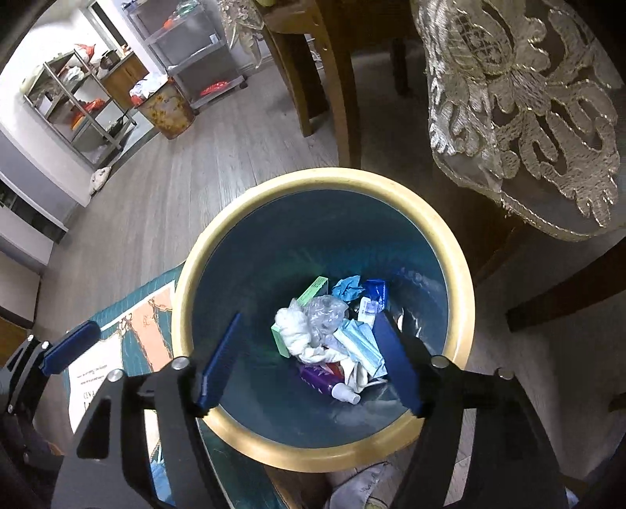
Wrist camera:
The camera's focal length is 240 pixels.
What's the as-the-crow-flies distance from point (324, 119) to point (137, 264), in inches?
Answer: 30.8 in
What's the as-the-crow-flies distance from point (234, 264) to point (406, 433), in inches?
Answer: 9.0 in
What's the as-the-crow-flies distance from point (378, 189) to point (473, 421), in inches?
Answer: 16.1 in
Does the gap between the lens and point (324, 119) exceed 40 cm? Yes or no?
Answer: Yes
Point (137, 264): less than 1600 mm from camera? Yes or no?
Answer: Yes
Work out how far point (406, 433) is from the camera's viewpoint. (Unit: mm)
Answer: 112 mm
